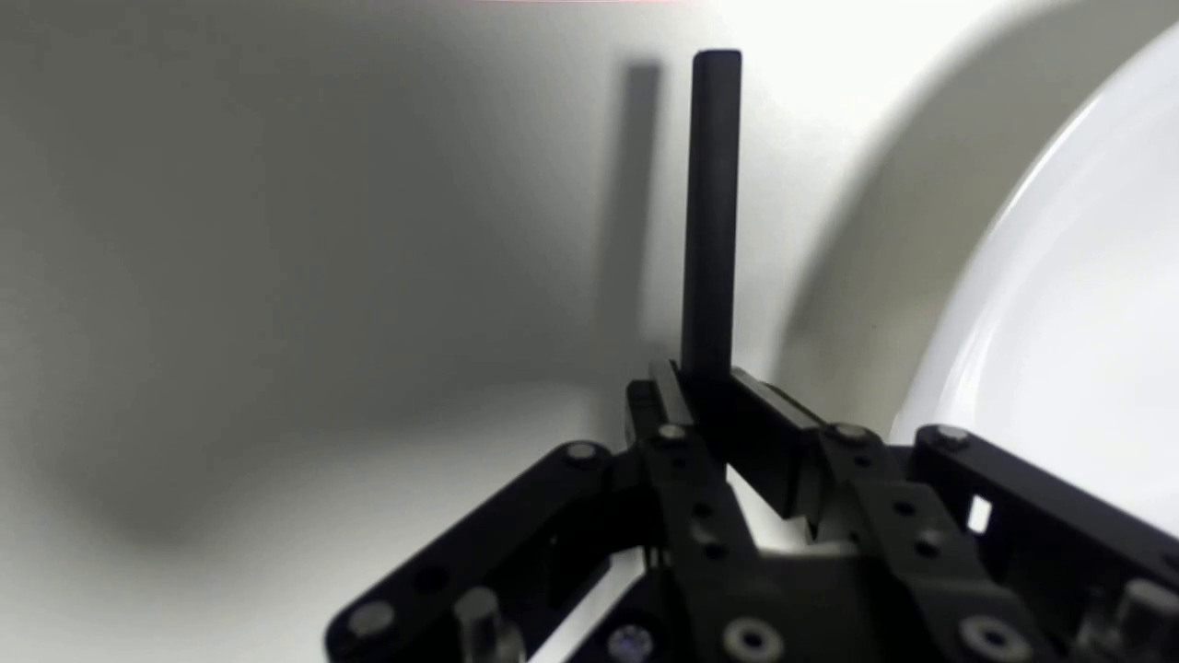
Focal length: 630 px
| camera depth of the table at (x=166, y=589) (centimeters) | 19 |
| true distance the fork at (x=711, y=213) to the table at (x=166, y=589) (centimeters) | 20 |
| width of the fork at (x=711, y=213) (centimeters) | 1 |
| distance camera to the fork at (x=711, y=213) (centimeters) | 14 |
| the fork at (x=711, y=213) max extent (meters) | 0.07 |
